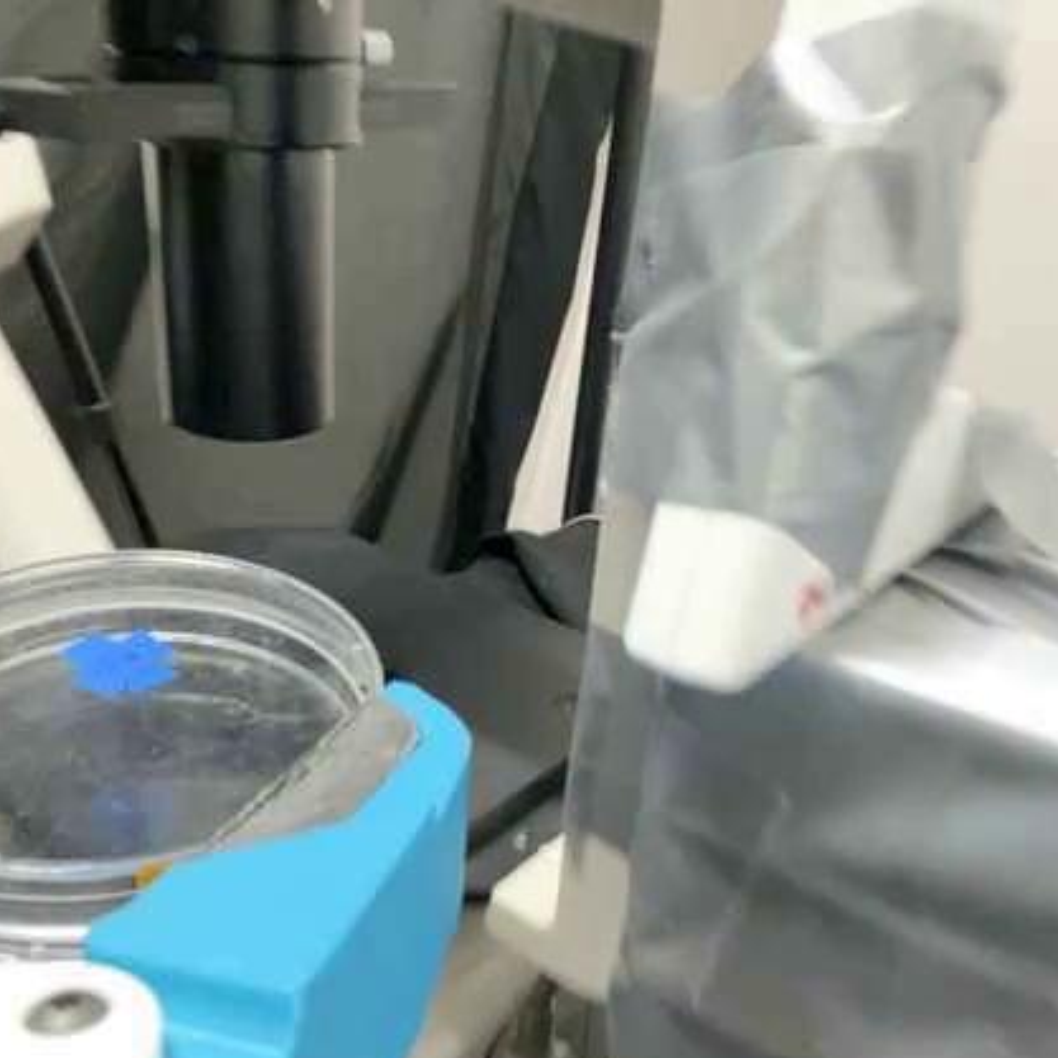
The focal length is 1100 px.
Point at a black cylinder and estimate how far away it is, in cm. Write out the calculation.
Position in the image: (244, 209)
Endpoints: (247, 150), (247, 440)
Apparent span = 440 - 150 = 290 px
Real span ~ 7.0 cm
Distance from the camera = focal length * real span / apparent span = 1100 * 7.0 / 290 = 26.6 cm
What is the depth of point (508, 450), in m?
1.196
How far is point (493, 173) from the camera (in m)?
1.074
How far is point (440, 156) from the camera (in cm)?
101.7
